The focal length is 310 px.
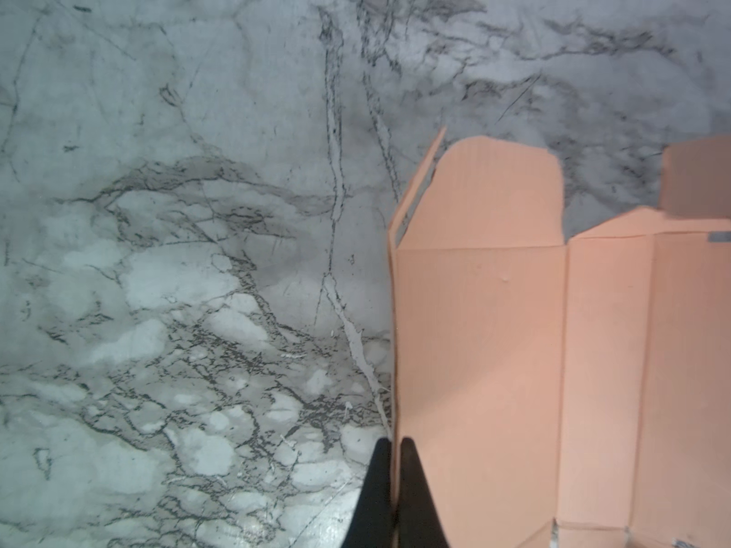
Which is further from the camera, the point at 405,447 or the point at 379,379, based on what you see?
the point at 379,379

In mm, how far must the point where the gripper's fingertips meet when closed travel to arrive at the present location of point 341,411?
91

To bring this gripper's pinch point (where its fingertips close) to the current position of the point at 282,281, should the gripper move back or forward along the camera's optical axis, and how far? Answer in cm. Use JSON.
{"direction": "forward", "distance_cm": 8.8}

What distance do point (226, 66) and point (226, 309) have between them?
5.20 inches

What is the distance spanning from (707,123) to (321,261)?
0.923 feet

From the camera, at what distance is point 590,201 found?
0.192 meters

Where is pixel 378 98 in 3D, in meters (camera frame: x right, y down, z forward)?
(0.009, -0.101, 0.190)

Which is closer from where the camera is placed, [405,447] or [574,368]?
[405,447]

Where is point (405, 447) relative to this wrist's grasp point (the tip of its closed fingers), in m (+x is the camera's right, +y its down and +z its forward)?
(0.004, -0.005, -0.007)

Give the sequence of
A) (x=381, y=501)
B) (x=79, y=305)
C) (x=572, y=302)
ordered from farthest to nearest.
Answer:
(x=79, y=305)
(x=572, y=302)
(x=381, y=501)

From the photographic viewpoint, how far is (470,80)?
0.193 metres

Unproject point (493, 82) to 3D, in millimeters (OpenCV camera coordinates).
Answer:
(83, -116, 193)

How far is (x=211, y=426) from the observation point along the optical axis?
0.578 ft

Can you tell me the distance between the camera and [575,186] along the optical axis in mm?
192

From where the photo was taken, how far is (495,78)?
0.193 metres

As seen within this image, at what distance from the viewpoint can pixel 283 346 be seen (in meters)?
0.180

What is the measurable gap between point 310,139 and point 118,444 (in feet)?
0.622

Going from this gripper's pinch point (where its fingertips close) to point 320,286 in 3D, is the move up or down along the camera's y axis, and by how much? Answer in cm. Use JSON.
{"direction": "up", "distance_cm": 4.5}

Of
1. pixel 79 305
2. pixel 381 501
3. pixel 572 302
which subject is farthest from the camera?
pixel 79 305

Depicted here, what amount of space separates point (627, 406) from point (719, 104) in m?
0.213

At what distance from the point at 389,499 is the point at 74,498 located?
7.82 inches

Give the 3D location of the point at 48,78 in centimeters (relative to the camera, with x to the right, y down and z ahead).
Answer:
(-16.9, -9.8, 18.1)

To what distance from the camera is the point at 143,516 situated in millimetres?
173

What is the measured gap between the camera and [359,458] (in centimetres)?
17.9

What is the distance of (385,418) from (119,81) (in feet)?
0.766

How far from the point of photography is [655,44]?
7.84 inches
